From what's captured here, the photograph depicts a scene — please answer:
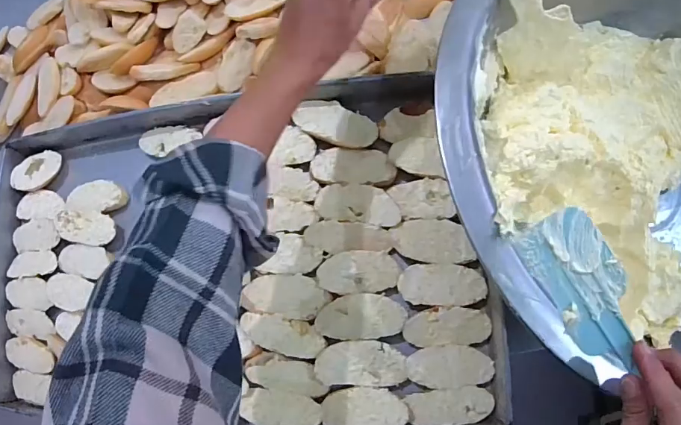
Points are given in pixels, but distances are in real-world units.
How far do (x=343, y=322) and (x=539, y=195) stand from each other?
23.7 cm

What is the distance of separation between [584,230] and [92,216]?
0.519m

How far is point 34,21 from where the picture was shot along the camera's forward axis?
2.002 ft

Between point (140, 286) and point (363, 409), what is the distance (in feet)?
0.857

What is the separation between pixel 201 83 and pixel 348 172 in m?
0.208

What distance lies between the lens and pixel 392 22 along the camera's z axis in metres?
0.528

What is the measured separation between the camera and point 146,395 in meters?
0.208

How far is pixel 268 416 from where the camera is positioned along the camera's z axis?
0.420 meters

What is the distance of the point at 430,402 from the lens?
1.343 feet

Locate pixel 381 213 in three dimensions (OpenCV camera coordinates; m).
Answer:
(0.040, 0.001, 0.453)

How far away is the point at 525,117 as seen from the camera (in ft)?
1.417

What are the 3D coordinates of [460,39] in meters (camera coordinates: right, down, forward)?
(0.099, -0.143, 0.352)

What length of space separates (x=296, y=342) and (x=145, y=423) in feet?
0.829

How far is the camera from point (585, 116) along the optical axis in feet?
1.417

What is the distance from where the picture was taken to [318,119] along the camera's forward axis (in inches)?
19.13

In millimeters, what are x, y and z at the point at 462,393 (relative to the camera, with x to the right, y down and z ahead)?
(116, 174, 407)

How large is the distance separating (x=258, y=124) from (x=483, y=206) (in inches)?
6.89

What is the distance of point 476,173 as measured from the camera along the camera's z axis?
32.1 cm
